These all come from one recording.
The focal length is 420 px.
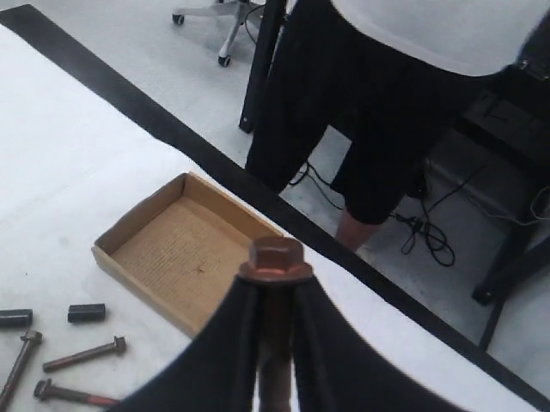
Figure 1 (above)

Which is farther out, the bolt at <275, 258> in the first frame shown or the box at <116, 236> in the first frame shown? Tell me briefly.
The box is farther.
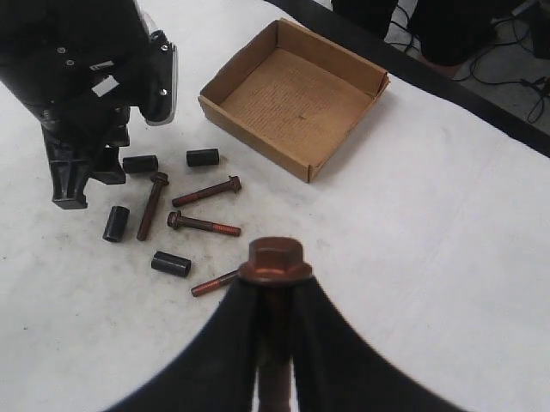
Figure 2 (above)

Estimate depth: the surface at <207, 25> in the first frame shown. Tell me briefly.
It's about 6.7 feet away.
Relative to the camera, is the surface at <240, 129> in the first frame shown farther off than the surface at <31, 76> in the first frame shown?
Yes.
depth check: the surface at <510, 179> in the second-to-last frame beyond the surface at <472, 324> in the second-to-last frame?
Yes.
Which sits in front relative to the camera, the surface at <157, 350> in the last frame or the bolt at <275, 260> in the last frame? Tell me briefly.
The nearer one is the bolt at <275, 260> in the last frame.
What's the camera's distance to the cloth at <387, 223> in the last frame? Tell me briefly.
Roughly 1.4 feet.
